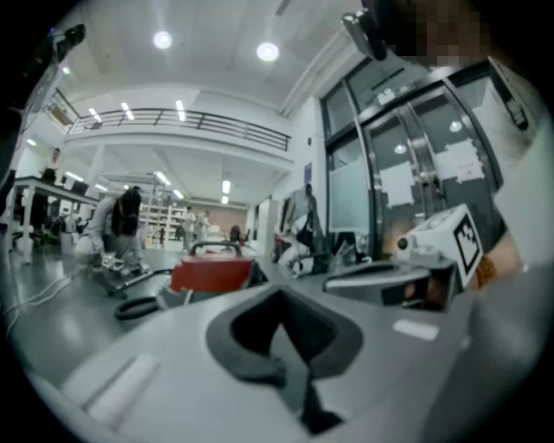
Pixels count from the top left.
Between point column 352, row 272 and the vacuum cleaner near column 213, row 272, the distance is 0.26 metres.
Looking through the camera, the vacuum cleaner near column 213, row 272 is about 0.25 metres away.
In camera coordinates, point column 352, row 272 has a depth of 0.14 metres.
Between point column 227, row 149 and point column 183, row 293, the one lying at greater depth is point column 227, row 149.
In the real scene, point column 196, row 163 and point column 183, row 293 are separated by 4.02 metres, point to point.
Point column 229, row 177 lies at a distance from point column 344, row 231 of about 3.80 metres.
